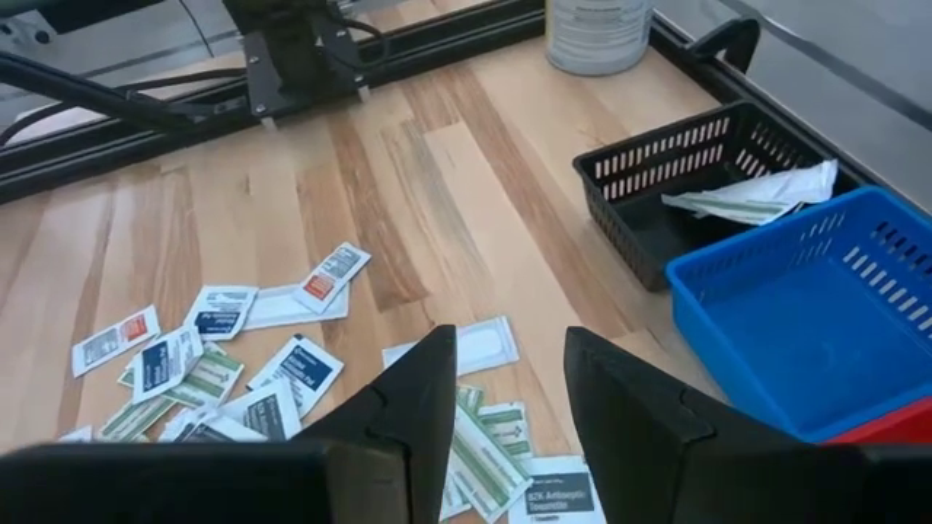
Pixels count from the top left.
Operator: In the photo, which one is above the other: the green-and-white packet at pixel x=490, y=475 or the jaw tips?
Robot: The jaw tips.
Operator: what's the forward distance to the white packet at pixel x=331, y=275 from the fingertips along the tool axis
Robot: 25.0 centimeters.
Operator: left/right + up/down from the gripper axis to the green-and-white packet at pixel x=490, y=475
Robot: Right by 0.2 centimeters; down by 15.6 centimeters.
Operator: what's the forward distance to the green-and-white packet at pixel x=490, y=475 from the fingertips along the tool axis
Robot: 11.6 centimeters.
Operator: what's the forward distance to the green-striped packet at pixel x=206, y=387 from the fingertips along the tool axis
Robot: 17.8 centimeters.
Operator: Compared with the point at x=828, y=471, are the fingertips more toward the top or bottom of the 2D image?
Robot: Top.
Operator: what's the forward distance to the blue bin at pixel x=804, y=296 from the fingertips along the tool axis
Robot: 18.9 centimeters.
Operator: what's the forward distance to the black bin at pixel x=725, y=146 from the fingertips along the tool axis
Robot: 29.2 centimeters.
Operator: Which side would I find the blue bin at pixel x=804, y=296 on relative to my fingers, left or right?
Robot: Right.
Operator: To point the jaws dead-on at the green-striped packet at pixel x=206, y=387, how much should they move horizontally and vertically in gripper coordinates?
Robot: Left by 19.2 centimeters; down by 14.1 centimeters.
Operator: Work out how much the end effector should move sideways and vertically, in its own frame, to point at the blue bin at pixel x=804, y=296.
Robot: Right by 21.4 centimeters; down by 7.5 centimeters.
